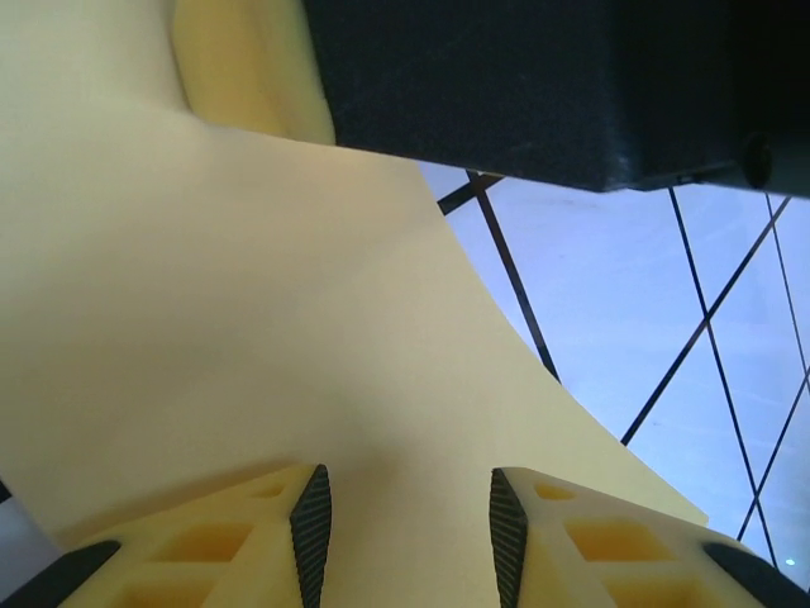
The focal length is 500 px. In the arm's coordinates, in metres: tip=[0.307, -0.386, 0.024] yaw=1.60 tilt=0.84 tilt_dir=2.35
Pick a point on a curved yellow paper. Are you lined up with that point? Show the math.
Curved yellow paper: at (253, 317)
Where the gripper would land if lowered straight down: (367, 473)
Offset right in the image ~ -0.026 m
Offset up in the image ~ 0.032 m
Image right, in the arm's axes = (cos(yaw), sin(yaw)) = (cos(1.60), sin(1.60)) = (-0.029, 1.000)
Image up, in the arm's axes = (-sin(yaw), cos(yaw)) = (-1.000, -0.029)
Move = offset right * image right + offset up * image up = -0.026 * (-0.029, 1.000) + 0.032 * (-1.000, -0.029) = (-0.031, -0.027) m
Goal = tip + move = (0.307, -0.386) + (-0.031, -0.027) = (0.276, -0.413) m
Distance to move = sqrt((-0.031)**2 + (-0.027)**2) = 0.041 m
Lined up (within 0.02 m)? 0.041 >= 0.02, so no
